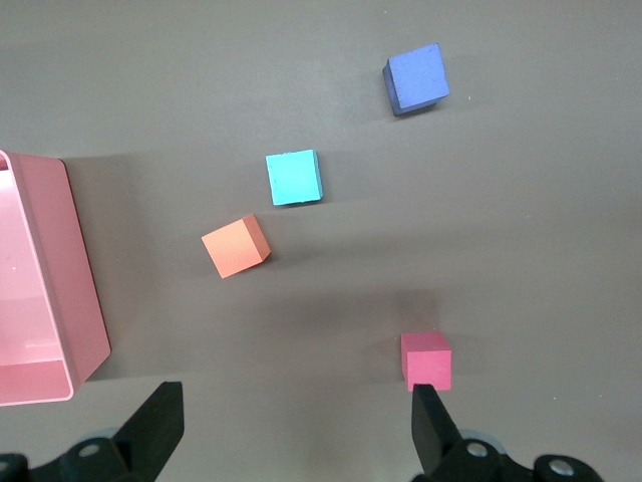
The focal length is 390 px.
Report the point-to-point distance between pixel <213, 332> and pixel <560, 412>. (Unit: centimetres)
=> 54.4cm.
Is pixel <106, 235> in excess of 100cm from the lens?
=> No.
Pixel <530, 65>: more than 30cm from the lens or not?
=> Yes.
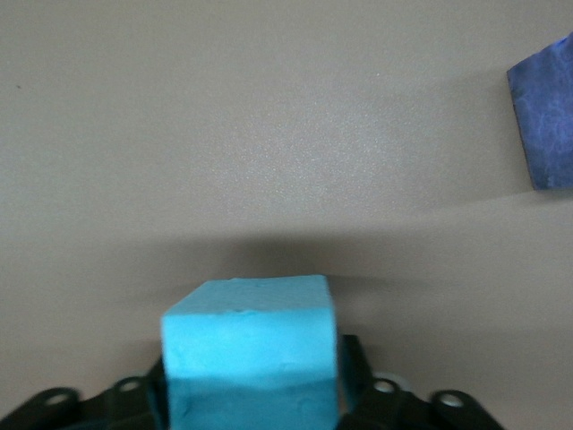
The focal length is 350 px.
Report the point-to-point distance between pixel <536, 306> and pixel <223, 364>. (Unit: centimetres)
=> 15.4cm.
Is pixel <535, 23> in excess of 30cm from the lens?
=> No.
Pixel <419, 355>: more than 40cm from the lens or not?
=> No.
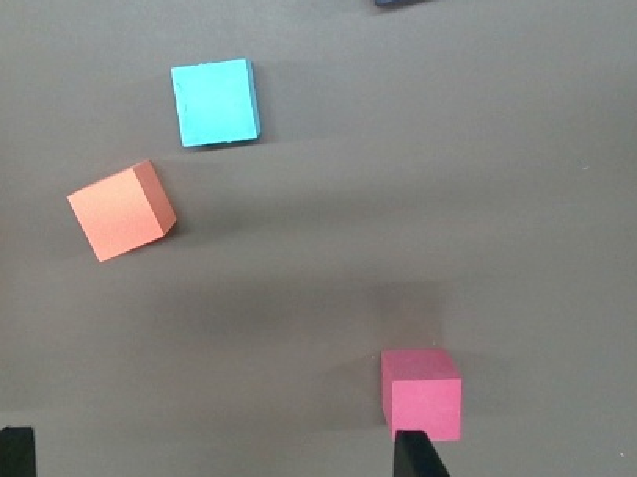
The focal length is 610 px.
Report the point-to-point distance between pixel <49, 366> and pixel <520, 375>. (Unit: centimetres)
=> 44.7cm.
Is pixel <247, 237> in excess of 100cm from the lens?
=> No.
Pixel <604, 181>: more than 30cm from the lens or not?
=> Yes.
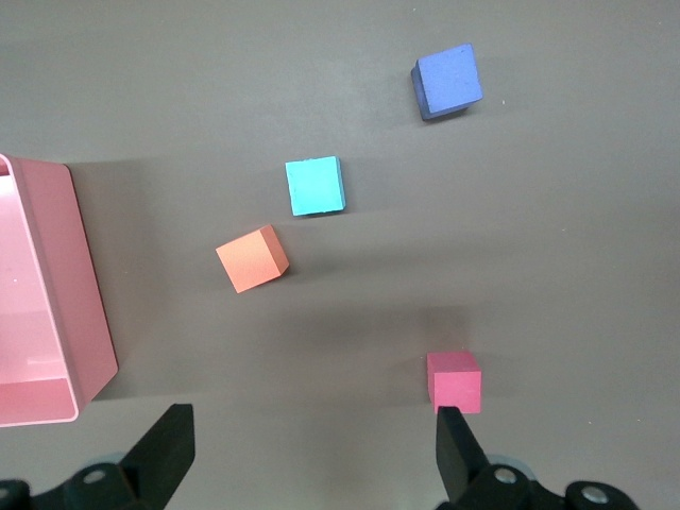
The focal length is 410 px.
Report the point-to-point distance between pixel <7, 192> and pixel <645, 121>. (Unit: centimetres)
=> 81.4cm.
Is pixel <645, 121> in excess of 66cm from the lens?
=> No.
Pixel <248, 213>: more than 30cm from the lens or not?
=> Yes.
